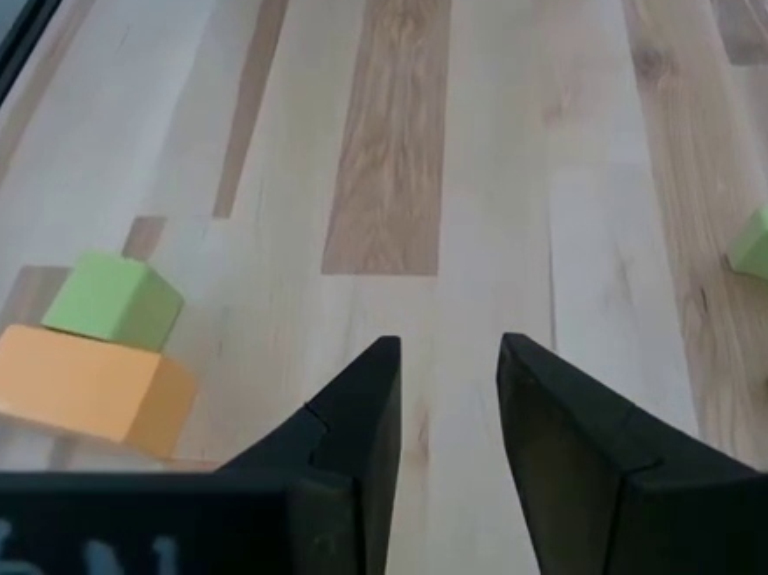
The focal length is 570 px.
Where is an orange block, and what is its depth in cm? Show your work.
Pixel: (93, 388)
Endpoints: (71, 431), (95, 342)
Size in the image = sqrt((95 - 71)**2 + (431 - 342)**2) = 92 px
True size ~ 2.9 cm
Depth = focal length * true size / size in the image = 570 * 2.9 / 92 = 18.0 cm
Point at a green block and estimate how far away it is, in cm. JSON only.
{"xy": [116, 304], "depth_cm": 19.4}
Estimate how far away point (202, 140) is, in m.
0.269
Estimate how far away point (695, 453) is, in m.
0.063
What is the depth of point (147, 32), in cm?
31.4
